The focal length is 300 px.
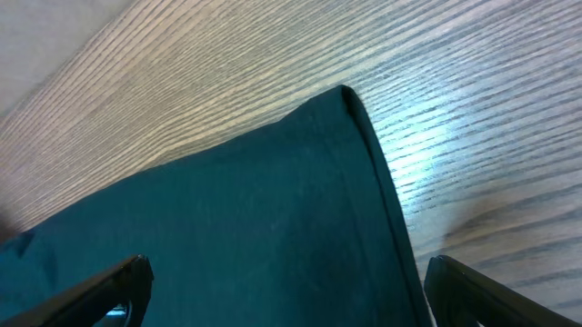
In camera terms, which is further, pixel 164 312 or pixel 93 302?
pixel 164 312

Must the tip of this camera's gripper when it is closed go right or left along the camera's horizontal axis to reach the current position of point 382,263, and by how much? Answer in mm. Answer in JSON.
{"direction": "right", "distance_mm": 49}

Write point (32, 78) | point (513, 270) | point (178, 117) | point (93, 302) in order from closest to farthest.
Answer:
point (93, 302), point (513, 270), point (178, 117), point (32, 78)

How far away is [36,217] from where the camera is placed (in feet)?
1.040

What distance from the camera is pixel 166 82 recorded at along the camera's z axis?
0.238 meters

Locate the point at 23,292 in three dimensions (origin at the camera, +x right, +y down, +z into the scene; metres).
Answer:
(-0.267, 0.131, 0.294)

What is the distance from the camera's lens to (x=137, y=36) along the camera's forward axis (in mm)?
259

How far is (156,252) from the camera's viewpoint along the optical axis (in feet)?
0.736

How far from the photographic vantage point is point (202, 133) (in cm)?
21.8

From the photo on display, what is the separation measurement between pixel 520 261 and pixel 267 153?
0.138 metres

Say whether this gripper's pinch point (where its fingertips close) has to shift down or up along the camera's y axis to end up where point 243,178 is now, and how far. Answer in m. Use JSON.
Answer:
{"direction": "up", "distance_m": 0.024}

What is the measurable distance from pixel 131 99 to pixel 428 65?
235 millimetres

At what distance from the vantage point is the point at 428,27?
152 mm

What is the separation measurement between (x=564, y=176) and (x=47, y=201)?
41.7 centimetres

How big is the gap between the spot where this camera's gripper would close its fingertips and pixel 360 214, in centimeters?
7.7

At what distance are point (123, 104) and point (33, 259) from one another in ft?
0.598

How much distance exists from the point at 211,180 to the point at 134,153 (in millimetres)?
95

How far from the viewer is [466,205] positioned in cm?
13.9

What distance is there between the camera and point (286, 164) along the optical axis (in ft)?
0.590

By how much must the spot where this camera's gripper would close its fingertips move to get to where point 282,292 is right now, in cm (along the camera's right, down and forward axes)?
(-0.3, 4.4, 8.2)

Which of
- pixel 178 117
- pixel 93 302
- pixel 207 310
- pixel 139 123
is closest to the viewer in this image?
pixel 93 302

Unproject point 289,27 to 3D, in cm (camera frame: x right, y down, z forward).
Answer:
(0.1, -8.7, 19.0)

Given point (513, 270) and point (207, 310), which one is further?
point (207, 310)

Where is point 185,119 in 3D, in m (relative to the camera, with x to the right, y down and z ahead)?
(-0.079, -0.033, 0.226)

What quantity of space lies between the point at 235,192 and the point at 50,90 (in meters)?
0.278

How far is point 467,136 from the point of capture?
0.463 ft
